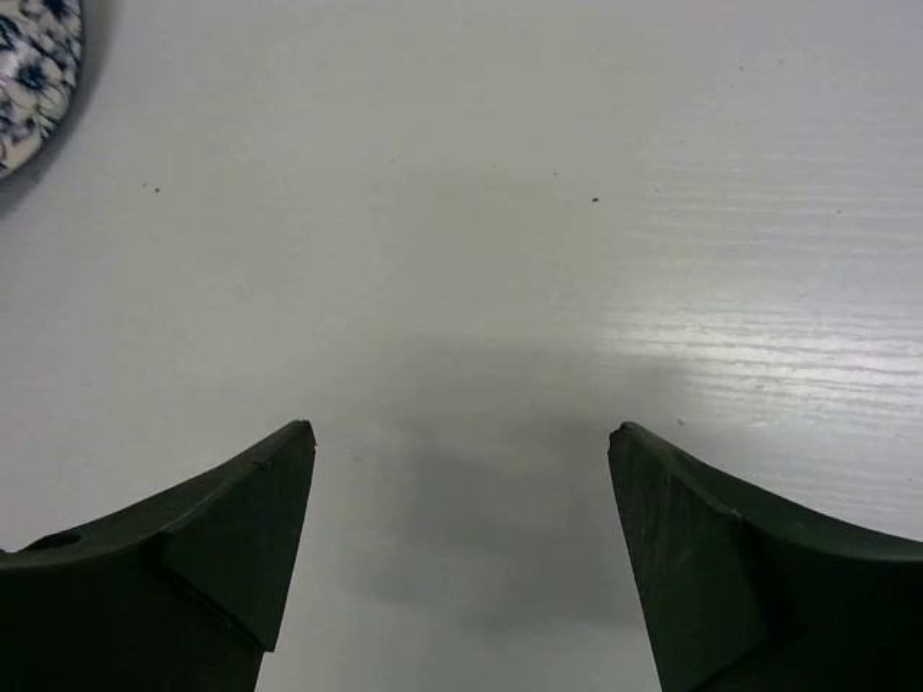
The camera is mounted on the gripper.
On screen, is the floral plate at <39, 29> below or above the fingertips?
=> above
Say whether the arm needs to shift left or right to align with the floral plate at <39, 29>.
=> left
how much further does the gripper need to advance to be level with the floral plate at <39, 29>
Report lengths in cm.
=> 22.5
